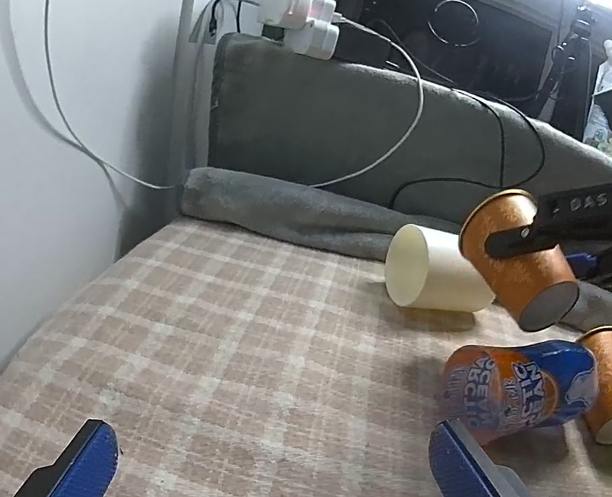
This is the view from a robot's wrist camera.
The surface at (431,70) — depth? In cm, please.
112 cm.

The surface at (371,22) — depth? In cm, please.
109 cm.

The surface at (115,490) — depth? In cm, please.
17 cm.

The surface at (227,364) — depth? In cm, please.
27 cm.

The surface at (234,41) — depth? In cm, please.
43 cm.

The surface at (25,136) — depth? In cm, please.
25 cm.

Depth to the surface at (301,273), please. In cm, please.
39 cm.

